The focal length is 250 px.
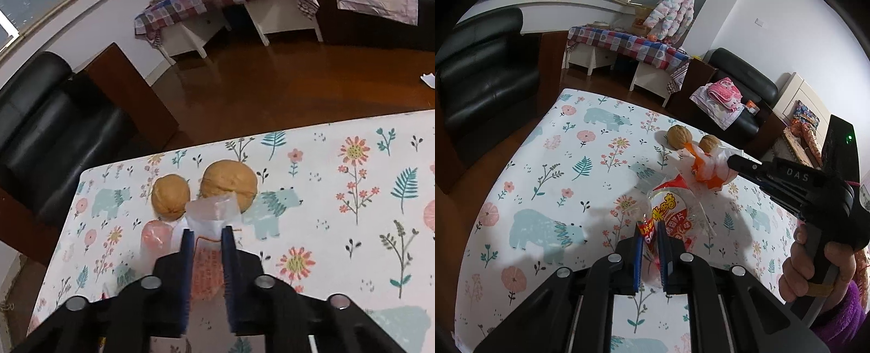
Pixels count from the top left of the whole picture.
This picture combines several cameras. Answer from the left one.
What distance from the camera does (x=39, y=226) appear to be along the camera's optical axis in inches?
29.45

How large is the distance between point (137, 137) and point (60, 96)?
58.6 cm

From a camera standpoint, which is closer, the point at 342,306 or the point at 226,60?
the point at 342,306

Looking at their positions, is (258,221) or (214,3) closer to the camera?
(258,221)

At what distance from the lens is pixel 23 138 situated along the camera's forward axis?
39.19 inches

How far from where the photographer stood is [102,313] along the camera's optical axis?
0.216ft

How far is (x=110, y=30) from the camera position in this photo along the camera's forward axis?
143.6cm

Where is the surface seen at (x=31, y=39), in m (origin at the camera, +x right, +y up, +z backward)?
(-1.137, 0.846, -1.019)

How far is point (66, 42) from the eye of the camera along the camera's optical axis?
4.005 ft

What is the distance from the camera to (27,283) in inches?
45.41

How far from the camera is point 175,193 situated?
18.4 cm

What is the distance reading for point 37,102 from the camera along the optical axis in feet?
3.418

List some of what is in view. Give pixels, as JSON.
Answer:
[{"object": "orange-and-clear crumpled plastic bag", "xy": [206, 268]}]

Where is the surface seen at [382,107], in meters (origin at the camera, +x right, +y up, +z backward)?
(0.606, 0.248, -0.730)

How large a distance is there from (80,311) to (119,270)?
15.0 centimetres

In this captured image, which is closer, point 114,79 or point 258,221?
point 258,221

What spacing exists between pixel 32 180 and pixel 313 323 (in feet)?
4.208

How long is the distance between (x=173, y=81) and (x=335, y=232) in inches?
69.58
